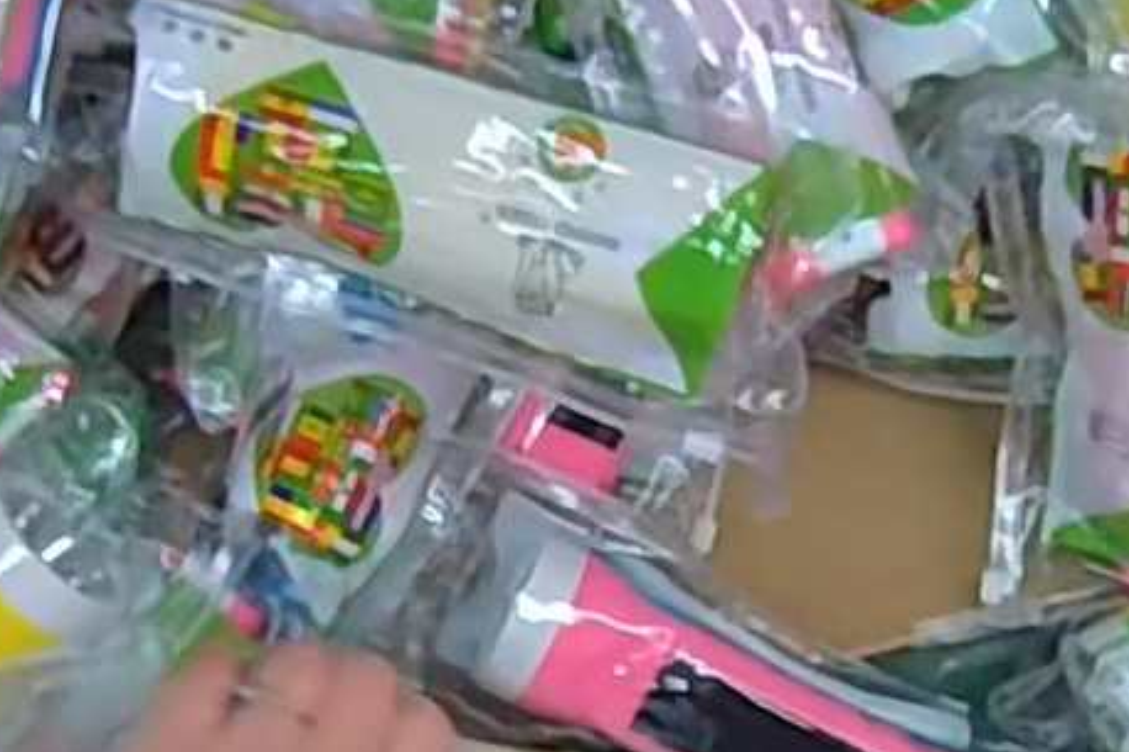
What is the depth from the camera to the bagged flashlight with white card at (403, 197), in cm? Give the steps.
Edge pixels: (127, 91), (748, 289)
Real span parallel to the image plane ≈ 17.5 cm
Apparent span = √((748 - 127)² + (289 - 91)²) = 652 px
Focal length ≈ 1580 px
Distance = focal length × real span / apparent span = 1580 × 17.5 / 652 = 42.4 cm
